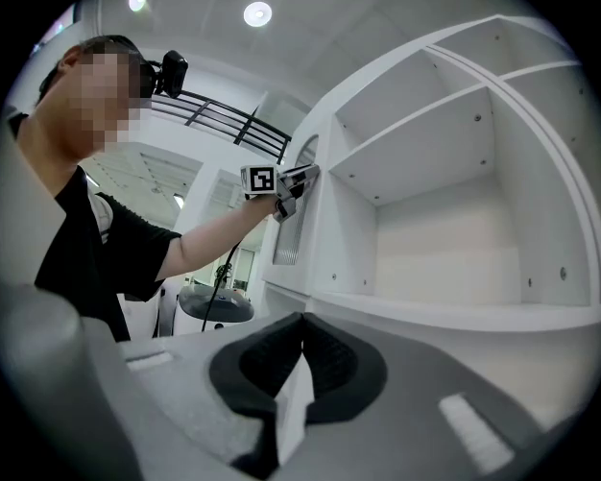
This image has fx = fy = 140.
Query: closer one? the spot at (200, 122) / the spot at (304, 300)
Result: Looking at the spot at (200, 122) and the spot at (304, 300), what sits nearer the lens is the spot at (304, 300).
Query: the spot at (434, 213) vs the spot at (337, 141), which is further away
Result: When the spot at (434, 213) and the spot at (337, 141) are compared by camera distance, the farther is the spot at (337, 141).
Query: Along the viewing direction, how far away is the spot at (204, 260)?
Result: In this image, the depth of the spot at (204, 260) is roughly 32.3 centimetres.
Query: What's the range from the camera to the spot at (425, 218)?
Result: The estimated depth of the spot at (425, 218) from the camera is 33.0 centimetres.
